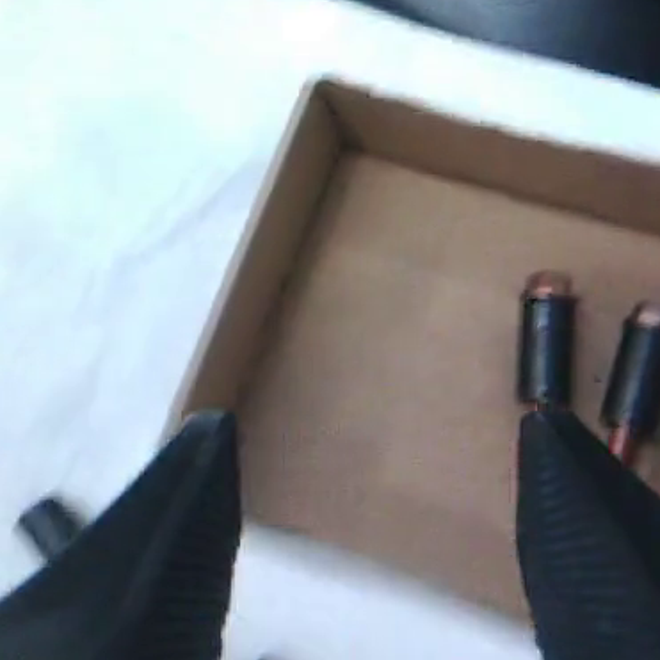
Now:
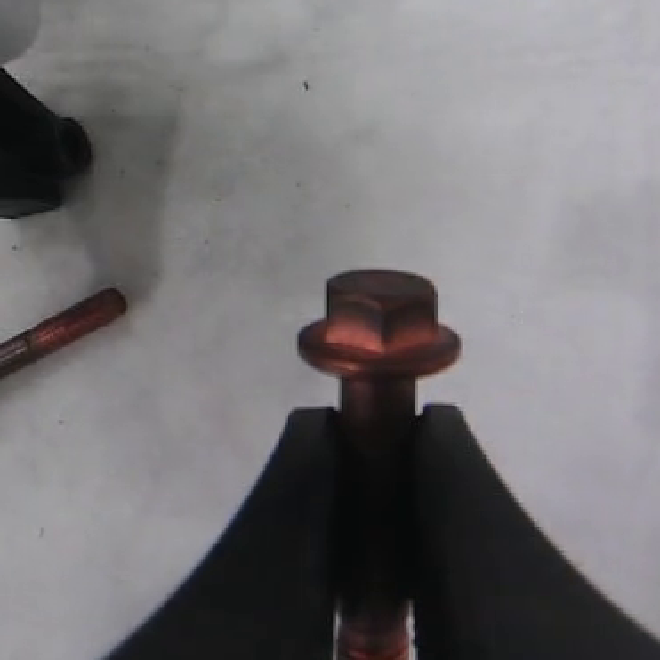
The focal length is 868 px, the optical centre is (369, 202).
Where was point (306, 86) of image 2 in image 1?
out of view
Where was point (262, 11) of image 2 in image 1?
out of view
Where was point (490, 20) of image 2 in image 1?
out of view
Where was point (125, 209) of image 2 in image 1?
out of view
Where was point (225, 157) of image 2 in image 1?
out of view
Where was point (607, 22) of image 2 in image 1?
out of view
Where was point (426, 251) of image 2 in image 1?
out of view
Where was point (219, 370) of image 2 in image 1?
out of view
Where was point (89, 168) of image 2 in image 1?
out of view
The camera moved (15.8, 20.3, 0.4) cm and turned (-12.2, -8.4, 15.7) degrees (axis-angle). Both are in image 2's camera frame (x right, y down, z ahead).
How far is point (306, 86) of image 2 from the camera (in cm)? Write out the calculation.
Same point in image 1: out of view, so can't triangulate
Depth by eye ≈ 25.6 cm
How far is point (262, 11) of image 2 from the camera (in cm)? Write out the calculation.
Same point in image 1: out of view, so can't triangulate
Depth by eye ≈ 26.2 cm
